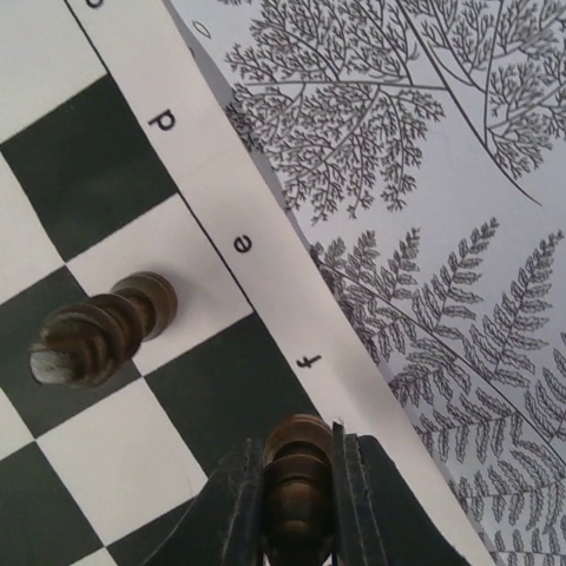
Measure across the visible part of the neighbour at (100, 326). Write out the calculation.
Real size ≈ 1.5 cm
Edge pixels: (87, 300), (121, 367)
Size in pixels = √((121 - 87)² + (367 - 300)²) = 75 px
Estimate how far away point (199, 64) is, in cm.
13.3
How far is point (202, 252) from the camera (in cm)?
13.7
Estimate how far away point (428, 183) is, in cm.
13.5
